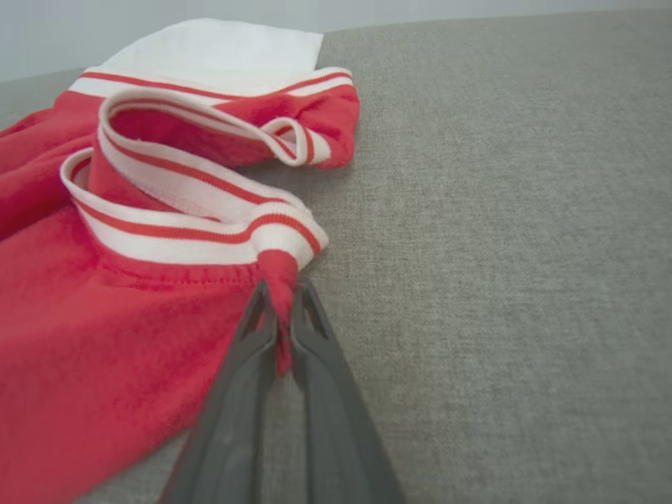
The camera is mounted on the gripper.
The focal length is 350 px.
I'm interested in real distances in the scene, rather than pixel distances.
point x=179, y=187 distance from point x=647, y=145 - 18.3 centimetres
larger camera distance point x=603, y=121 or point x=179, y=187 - Point x=603, y=121
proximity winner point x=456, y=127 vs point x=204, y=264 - Point x=204, y=264
